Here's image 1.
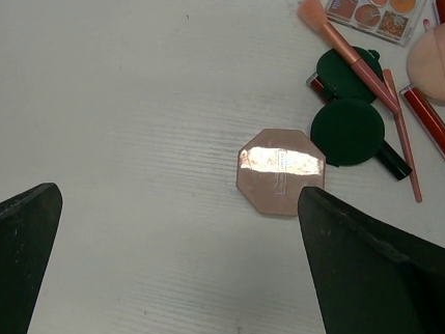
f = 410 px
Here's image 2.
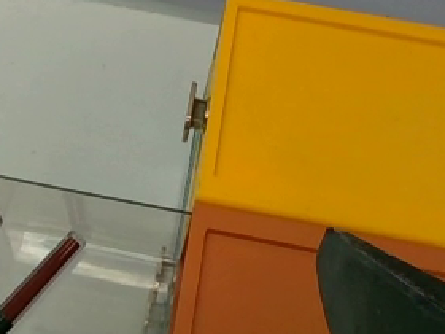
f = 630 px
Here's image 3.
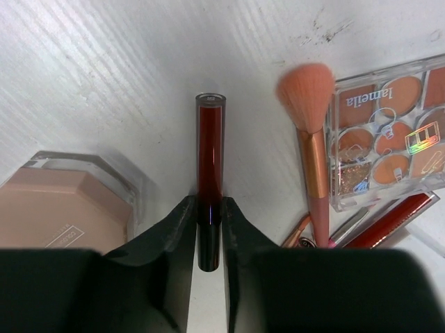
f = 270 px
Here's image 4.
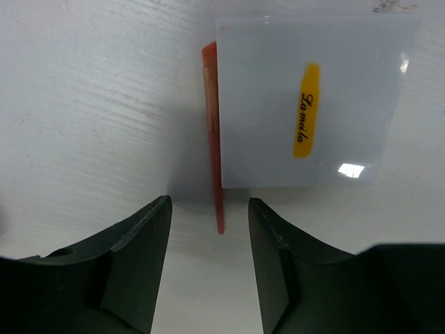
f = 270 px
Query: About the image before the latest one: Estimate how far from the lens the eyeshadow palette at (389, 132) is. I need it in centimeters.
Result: 13.1 cm.
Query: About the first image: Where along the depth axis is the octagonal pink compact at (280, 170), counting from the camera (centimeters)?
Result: 29.8 cm.
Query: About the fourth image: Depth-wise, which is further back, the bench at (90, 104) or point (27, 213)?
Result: Point (27, 213).
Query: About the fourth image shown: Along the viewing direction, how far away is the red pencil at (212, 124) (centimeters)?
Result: 12.7 cm.
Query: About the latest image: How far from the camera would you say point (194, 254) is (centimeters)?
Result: 17.6 cm.
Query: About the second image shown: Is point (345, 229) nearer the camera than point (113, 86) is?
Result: Yep.
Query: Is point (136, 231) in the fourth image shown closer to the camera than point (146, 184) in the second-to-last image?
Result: Yep.
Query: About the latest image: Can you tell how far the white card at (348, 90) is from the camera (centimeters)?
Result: 11.3 cm.
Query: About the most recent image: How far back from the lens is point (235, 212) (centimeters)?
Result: 15.8 cm.
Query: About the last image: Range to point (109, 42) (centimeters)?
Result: 11.2 cm.
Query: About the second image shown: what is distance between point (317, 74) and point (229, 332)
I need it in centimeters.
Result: 17.3 cm.
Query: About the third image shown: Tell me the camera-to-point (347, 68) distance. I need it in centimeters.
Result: 11.7 cm.
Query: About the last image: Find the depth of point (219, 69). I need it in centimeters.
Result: 11.0 cm.
